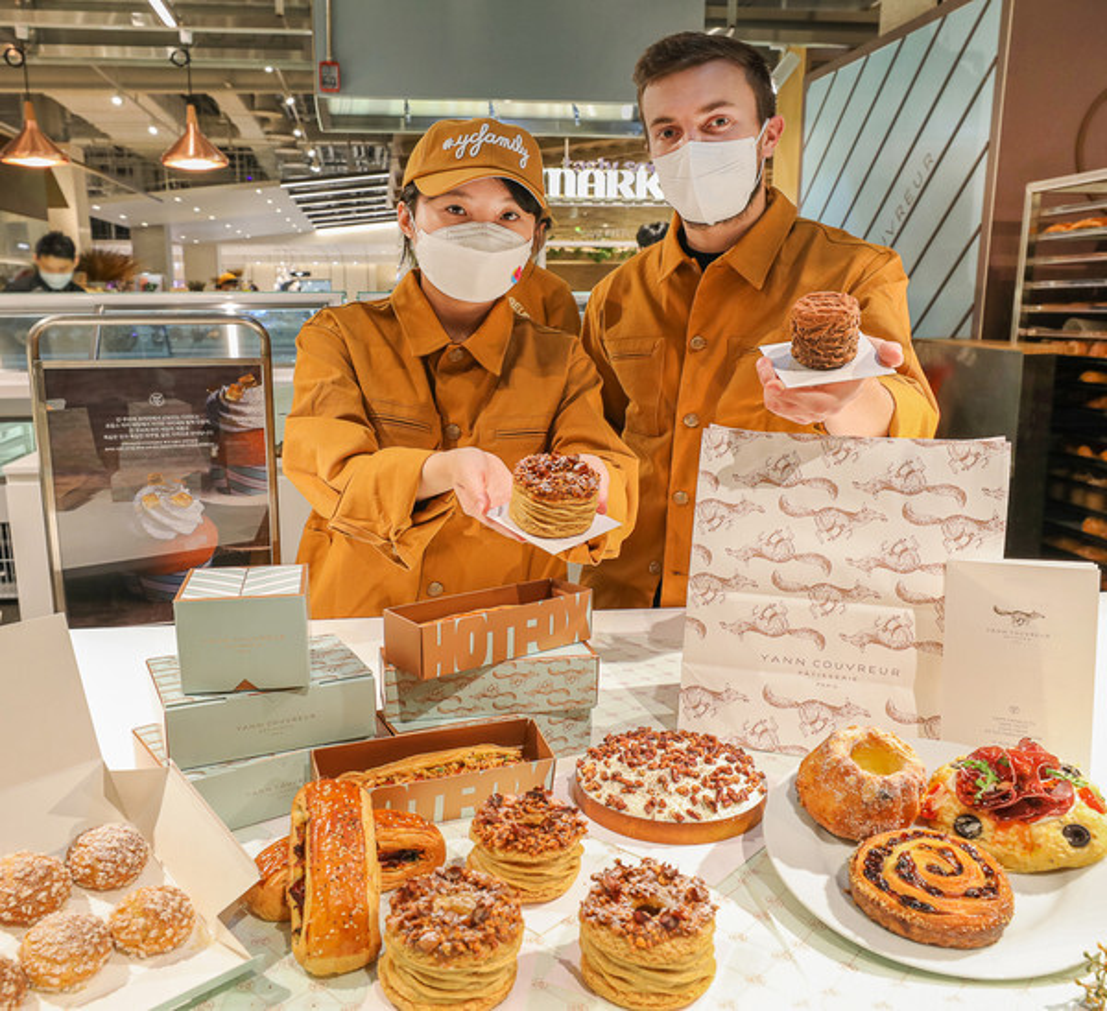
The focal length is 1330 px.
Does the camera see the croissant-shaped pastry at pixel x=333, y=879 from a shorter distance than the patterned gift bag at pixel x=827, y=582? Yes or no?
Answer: yes
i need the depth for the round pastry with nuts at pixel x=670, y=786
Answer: 1.19 meters
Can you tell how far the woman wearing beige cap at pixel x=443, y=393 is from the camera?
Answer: 1.65 meters
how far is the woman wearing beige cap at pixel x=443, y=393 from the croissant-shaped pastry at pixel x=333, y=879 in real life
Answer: 0.77 meters
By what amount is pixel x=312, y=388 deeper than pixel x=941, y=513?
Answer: 0.28 meters
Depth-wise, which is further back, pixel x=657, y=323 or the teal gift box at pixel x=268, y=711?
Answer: pixel x=657, y=323
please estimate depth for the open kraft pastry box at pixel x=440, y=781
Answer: 1.17 meters
